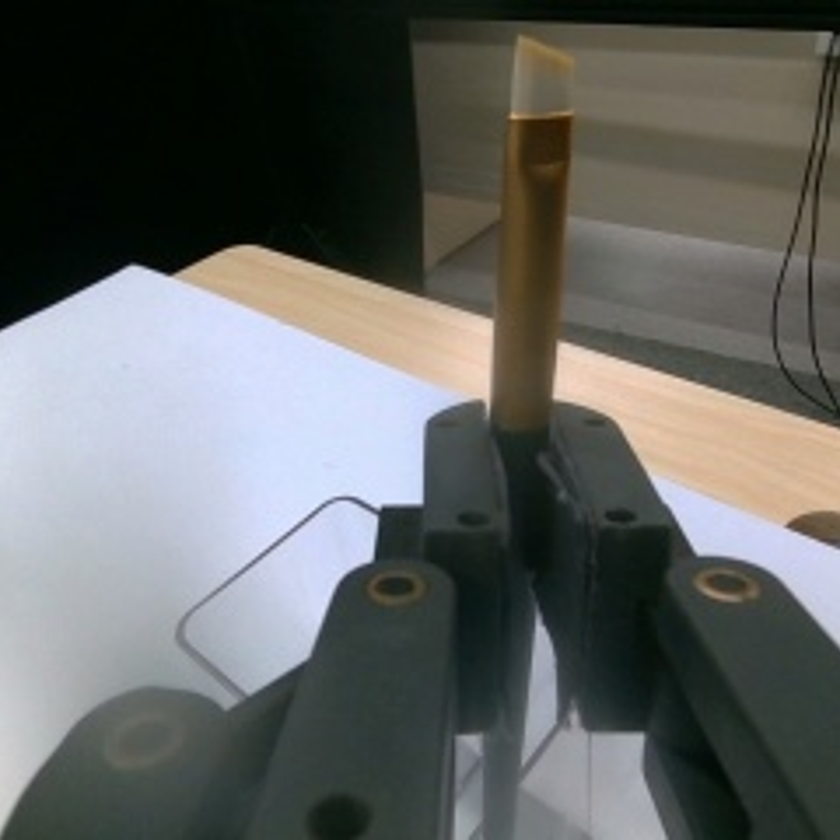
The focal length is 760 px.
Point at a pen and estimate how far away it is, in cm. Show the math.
Pixel: (530, 246)
Opposite edges: (521, 433), (545, 48)
Apparent span = sqrt((545 - 521)**2 + (433 - 48)**2) = 386 px
Real span ~ 4.6 cm
Depth = focal length * real span / apparent span = 760 * 4.6 / 386 = 9.1 cm
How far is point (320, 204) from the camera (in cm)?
133.3
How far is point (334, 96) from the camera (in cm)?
124.9
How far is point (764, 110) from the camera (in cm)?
126.5
